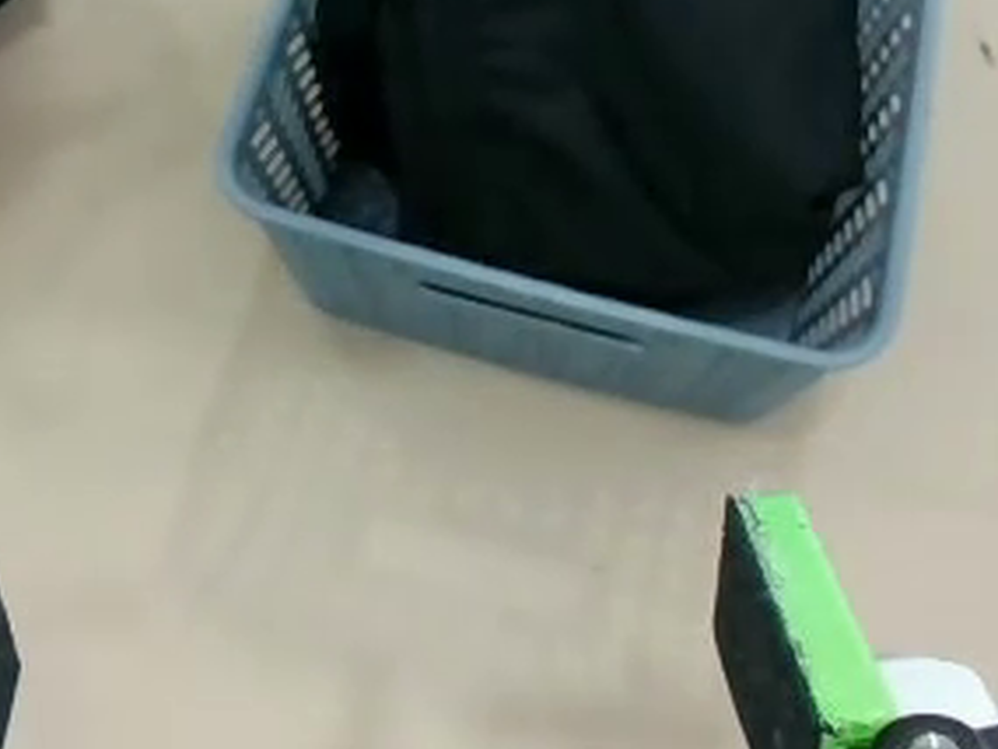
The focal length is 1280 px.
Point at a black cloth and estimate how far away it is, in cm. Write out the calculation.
Location: (597, 75)
Edge pixels: (320, 53), (859, 118)
Size in the image = sqrt((859 - 320)^2 + (118 - 53)^2) = 543 px
Real size: about 19.4 cm
Distance from the camera = focal length * real size / size in the image = 1280 * 19.4 / 543 = 45.7 cm
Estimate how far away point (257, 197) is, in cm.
42.8
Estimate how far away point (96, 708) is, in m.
0.461
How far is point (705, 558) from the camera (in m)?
0.472
